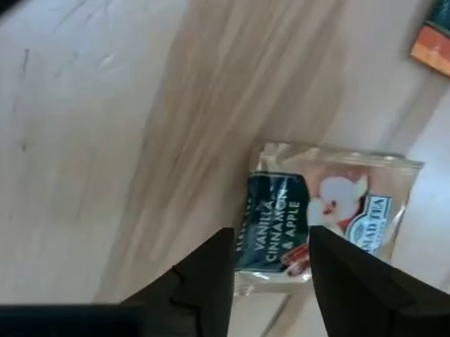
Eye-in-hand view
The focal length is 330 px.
What forward advance puts the fingertips level with the pale beige tea sachet near (324, 215), in centimeters? Just the number.

3.2

Does the extended centerline of the gripper come within 1 centimetre of the pale beige tea sachet near (324, 215)?

No.

